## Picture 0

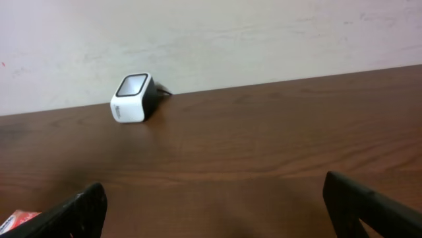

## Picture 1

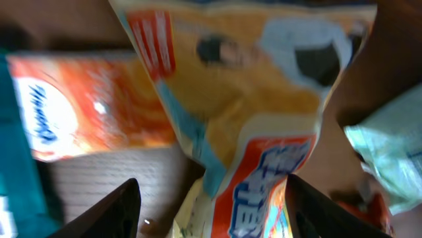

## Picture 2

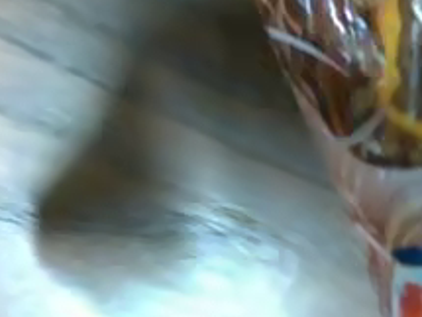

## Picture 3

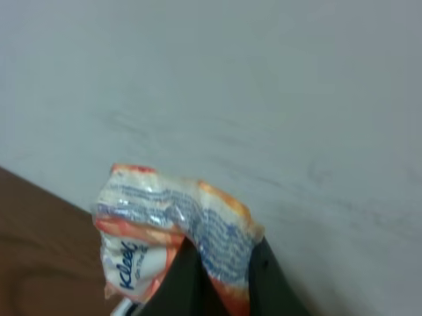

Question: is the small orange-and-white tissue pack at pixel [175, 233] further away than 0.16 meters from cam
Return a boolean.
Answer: False

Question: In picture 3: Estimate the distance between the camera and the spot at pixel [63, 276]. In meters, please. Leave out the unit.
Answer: 0.295

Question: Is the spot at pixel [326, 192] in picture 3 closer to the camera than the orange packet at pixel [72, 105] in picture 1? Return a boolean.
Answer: False

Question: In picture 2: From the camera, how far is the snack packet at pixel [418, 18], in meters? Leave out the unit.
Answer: 0.070

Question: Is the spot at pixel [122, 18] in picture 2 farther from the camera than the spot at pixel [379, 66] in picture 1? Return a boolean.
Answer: False

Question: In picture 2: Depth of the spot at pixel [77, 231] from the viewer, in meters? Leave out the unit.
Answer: 0.117

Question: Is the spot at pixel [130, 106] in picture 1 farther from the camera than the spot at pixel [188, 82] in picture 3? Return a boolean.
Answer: False

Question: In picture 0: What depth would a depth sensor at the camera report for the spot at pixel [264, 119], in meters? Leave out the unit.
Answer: 0.443

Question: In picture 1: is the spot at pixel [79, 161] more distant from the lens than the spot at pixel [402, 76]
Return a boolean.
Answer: False

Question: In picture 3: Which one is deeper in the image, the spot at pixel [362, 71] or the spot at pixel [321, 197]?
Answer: spot at pixel [321, 197]

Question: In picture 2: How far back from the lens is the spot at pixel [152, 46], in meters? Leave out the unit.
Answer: 0.103

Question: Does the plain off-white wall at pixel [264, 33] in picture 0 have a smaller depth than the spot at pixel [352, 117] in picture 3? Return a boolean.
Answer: False

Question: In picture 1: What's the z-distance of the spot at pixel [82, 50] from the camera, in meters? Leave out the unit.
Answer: 0.132

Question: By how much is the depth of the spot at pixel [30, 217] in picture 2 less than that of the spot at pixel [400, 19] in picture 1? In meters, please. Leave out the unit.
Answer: 0.051

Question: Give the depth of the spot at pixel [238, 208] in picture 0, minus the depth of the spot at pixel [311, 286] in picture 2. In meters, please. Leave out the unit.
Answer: 0.166

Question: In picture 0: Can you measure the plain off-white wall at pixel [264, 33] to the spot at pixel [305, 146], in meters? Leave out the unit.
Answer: 0.309

